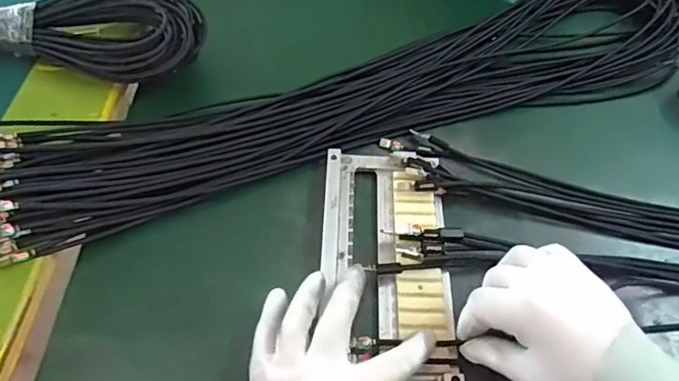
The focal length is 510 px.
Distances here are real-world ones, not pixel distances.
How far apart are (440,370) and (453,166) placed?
0.594 ft

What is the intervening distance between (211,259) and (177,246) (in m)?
0.032

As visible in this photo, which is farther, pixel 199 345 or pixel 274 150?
pixel 274 150

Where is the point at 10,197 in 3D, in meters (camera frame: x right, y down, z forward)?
(-0.240, 0.005, 0.385)

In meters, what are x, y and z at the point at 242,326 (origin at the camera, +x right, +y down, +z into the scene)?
(-0.067, 0.094, 0.359)

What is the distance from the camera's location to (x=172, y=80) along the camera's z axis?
2.430ft

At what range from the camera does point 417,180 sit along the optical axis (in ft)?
1.407

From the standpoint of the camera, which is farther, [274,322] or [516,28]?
[516,28]

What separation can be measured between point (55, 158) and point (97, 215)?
0.199ft

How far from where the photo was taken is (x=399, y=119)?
1.550ft

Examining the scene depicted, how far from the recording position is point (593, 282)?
321 millimetres

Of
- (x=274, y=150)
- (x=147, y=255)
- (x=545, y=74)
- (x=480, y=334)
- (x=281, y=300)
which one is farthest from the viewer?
(x=545, y=74)

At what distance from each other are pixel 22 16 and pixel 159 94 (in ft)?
0.848

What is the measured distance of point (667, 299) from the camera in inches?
15.23

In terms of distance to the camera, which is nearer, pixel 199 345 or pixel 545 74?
pixel 199 345

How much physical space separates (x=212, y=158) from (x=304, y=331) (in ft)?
0.619

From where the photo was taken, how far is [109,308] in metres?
0.373

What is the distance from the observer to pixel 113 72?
0.462 metres

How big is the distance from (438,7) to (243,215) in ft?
1.272

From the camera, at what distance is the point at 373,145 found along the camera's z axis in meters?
0.472

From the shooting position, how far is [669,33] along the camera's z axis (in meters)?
0.542

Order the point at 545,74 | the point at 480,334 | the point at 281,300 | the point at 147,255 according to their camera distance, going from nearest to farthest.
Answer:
the point at 480,334 < the point at 281,300 < the point at 147,255 < the point at 545,74

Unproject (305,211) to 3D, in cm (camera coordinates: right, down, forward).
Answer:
(-2.7, 1.7, 41.4)
